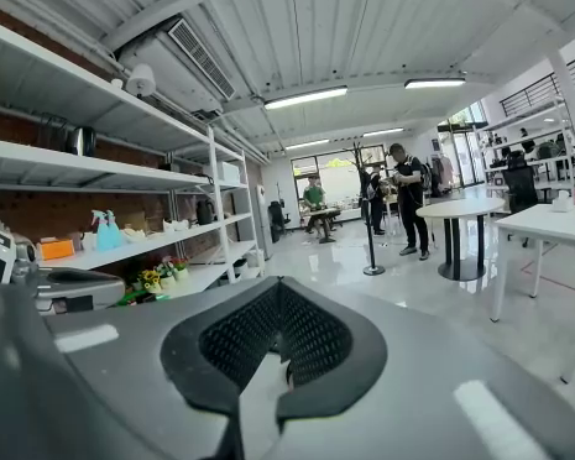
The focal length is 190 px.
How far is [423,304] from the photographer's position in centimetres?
142.6

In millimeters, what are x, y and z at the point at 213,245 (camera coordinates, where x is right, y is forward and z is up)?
(-1090, 2672, -249)

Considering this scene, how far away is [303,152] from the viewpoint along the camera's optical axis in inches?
207.68

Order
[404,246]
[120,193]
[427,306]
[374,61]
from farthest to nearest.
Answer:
[404,246]
[374,61]
[427,306]
[120,193]

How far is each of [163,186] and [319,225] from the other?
3.94 m

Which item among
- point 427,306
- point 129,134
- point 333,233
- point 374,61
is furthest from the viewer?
point 333,233

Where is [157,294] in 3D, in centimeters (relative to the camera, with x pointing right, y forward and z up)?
(-83.6, 107.6, -45.3)

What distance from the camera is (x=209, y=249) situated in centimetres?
244.4

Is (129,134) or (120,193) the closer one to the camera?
(129,134)

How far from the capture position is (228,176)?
2.08 metres

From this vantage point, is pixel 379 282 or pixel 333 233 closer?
pixel 379 282

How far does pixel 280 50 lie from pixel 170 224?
2146 millimetres

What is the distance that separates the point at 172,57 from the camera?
3.346ft

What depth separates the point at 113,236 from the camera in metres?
0.75

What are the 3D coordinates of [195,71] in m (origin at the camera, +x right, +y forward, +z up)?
(-0.981, 1.397, 1.633)

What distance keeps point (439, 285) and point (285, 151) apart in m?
4.95

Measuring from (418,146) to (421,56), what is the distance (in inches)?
162.36

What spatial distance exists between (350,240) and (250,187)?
7.809 ft

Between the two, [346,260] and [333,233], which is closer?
[346,260]

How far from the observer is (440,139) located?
4661 mm

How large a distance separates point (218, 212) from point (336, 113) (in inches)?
134.22

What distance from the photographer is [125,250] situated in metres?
0.72

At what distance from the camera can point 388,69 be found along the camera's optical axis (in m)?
1.96
